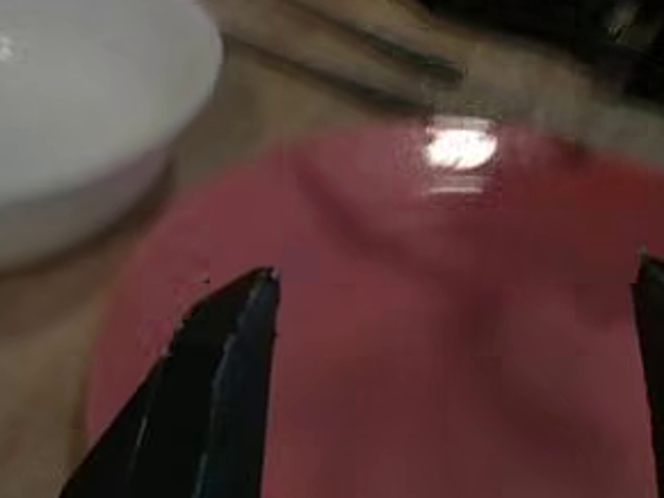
Prompt: Quick one: the spot at (x=236, y=26) nearer the lens than the spot at (x=67, y=256)? Format: JSON
Response: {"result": false}

Prompt: how far between the spot at (x=144, y=282) and the spot at (x=67, y=256)
Use centimetres. Format: JSON
Response: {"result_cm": 3.0}

Prompt: Is the spot at (x=147, y=279) located more distant from the camera compared to the spot at (x=135, y=467)? Format: JSON
Response: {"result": true}

Prompt: How far away from the viewer does the spot at (x=382, y=243) sit, in centimetres? Format: JSON
Response: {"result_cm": 28.0}

Prompt: At what distance from the camera does the spot at (x=361, y=405) appear, in centimetres? Format: JSON
Response: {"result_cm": 24.0}

Prompt: Based on this photo, what's the distance between the spot at (x=236, y=26) and the spot at (x=361, y=405), in centimetres? Format: JSON
Response: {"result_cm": 20.1}

